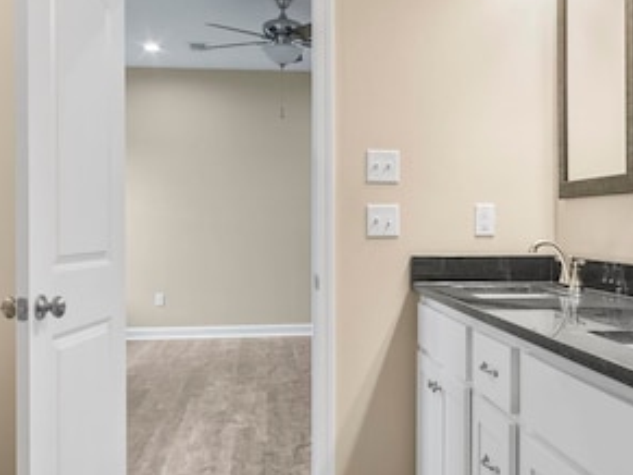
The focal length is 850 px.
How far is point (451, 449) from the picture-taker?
2.27 m

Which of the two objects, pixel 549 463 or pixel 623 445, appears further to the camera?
pixel 549 463

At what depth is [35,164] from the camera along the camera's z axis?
2121 mm

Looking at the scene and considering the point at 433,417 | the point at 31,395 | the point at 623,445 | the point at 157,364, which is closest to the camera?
the point at 623,445

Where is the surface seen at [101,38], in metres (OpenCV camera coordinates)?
(-0.62, -0.57, 2.59)

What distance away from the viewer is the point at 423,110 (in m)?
2.89

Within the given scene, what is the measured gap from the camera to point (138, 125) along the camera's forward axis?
7867mm

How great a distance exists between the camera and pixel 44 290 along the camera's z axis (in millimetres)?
2143

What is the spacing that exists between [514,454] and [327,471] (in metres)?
1.22

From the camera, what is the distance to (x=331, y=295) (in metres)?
2.83

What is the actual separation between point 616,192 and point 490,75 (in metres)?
0.70

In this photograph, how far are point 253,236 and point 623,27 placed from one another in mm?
5732

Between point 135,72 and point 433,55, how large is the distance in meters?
5.46

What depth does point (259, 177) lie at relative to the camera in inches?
313

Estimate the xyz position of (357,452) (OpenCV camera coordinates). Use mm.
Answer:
(142, 732, 2845)

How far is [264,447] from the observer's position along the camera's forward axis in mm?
3999

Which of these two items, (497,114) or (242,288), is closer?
(497,114)

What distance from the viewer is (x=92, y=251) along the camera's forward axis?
97.4 inches

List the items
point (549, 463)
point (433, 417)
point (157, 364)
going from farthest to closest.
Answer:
1. point (157, 364)
2. point (433, 417)
3. point (549, 463)

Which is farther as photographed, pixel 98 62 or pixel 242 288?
pixel 242 288

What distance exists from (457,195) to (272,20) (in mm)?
3545

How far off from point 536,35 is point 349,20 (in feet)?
2.12

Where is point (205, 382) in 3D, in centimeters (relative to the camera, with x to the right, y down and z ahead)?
(-74, 97, 568)
